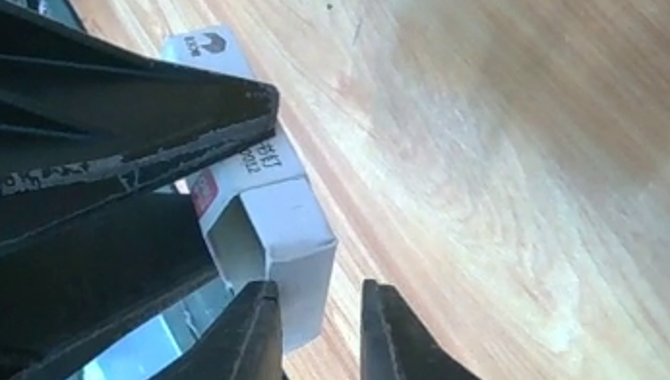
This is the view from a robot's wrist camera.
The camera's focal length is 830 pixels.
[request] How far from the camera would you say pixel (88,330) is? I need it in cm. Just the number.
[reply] 16.6
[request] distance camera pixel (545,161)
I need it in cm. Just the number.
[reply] 16.1
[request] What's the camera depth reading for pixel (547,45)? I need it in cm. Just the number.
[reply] 15.0
